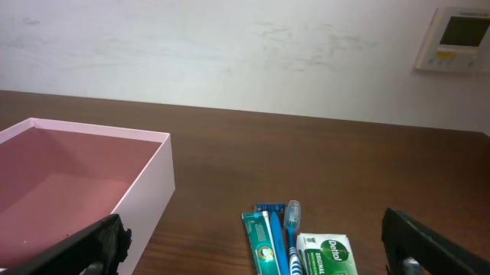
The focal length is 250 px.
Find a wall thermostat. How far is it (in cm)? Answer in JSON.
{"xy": [458, 38], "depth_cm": 52.3}
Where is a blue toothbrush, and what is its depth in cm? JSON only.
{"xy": [289, 228], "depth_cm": 29.3}
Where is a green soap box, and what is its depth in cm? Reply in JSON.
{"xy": [328, 256], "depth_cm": 24.3}
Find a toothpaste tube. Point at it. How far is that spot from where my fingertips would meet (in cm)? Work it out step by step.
Where the fingertips would meet: pixel (242, 227), depth ≈ 9.5 cm
Toothpaste tube: pixel (260, 241), depth ≈ 27.2 cm
Forward = object depth - fingertip depth = 27.2 - 9.5 = 17.7 cm
Right of the fingertips ≈ 2.0 cm
Down from the fingertips ≈ 8.0 cm
Distance = √(forward² + right² + down²) = √(17.7² + 2.0² + 8.0²) = 19.5 cm
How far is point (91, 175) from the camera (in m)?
0.366
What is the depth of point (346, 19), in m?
0.524
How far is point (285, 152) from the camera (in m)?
0.476
